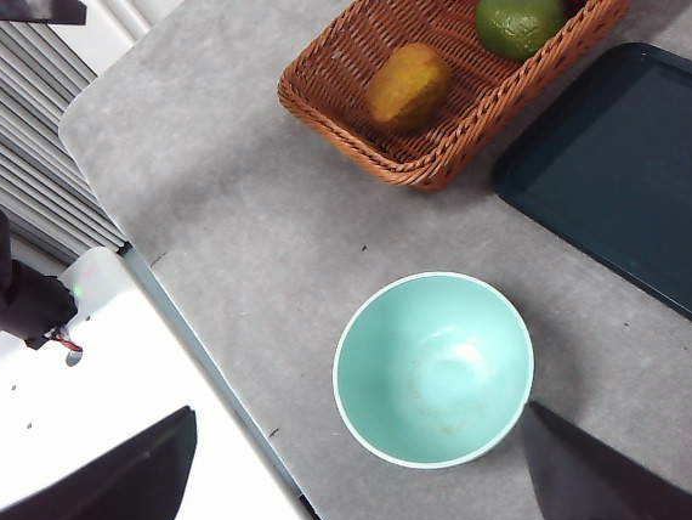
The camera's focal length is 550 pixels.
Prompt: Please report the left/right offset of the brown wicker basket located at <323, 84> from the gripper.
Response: Close to 1.3 inches to the left.

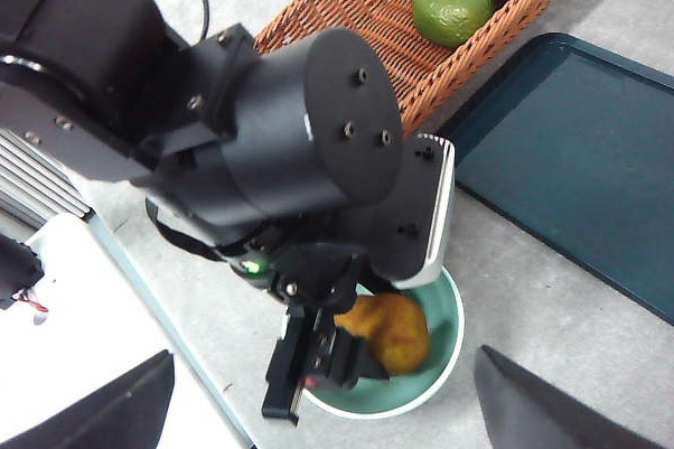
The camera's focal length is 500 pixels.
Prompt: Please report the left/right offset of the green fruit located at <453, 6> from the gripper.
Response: Close to 4.1 inches to the right.

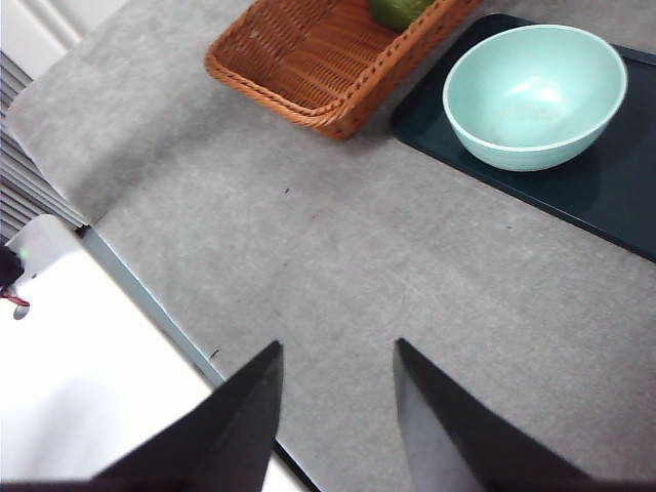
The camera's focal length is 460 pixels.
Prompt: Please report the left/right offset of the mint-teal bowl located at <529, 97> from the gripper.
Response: Close to 6.2 inches to the right.

